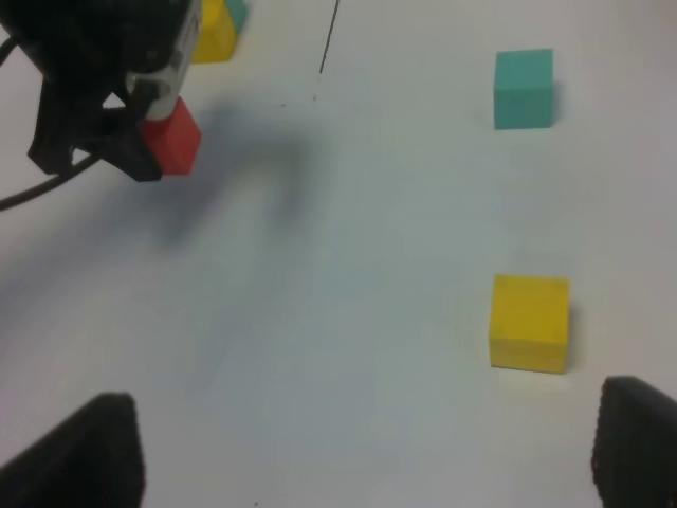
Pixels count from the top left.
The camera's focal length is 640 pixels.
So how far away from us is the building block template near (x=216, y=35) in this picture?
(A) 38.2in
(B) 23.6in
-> (B)
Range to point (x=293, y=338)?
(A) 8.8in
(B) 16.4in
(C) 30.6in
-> (B)
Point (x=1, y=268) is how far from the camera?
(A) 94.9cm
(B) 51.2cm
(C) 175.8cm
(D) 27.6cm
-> (B)
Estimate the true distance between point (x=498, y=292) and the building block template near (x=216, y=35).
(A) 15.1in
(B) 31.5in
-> (A)
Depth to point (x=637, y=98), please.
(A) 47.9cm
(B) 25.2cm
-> (A)
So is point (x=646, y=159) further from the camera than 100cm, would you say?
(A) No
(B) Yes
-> (A)
